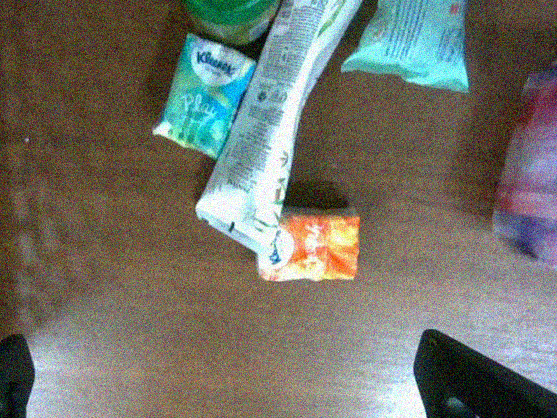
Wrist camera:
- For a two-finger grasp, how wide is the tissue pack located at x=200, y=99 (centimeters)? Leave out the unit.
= 4.8
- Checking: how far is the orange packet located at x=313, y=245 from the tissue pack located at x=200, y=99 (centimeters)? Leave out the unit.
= 13.3
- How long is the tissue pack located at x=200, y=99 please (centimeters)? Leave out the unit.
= 7.4
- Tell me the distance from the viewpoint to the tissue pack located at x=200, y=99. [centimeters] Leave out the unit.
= 26.8
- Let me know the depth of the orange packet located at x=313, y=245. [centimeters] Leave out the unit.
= 29.0
